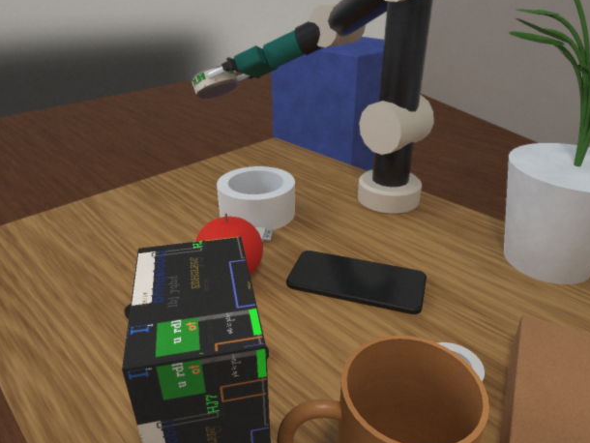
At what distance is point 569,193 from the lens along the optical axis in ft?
1.423

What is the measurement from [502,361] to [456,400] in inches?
6.08

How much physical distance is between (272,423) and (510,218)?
1.123 feet

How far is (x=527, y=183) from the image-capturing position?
0.463m

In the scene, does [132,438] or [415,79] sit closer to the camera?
[132,438]

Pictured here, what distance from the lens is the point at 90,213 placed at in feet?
2.102

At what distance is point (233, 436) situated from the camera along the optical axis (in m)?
0.220

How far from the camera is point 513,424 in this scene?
0.301m

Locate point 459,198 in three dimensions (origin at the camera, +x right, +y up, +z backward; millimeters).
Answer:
(968, 134, -2674)

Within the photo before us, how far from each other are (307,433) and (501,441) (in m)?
0.140

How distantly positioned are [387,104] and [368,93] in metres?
0.966

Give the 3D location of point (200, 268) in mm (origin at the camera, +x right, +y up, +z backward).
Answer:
(-50, -25, -242)

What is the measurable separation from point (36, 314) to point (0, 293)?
0.065m

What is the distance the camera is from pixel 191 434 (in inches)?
8.36

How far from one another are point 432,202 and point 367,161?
98.0 cm

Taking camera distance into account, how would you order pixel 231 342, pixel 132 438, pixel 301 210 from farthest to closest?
pixel 301 210 → pixel 132 438 → pixel 231 342

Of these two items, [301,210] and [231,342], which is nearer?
[231,342]

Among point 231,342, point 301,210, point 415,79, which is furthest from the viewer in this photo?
point 301,210

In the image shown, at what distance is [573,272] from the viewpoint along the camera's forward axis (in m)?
0.487

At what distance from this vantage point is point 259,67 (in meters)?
0.831

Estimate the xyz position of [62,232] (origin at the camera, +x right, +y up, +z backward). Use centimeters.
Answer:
(-30.6, -1.5, -59.6)

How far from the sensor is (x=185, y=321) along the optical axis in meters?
0.206

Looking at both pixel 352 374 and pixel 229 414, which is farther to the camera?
pixel 352 374
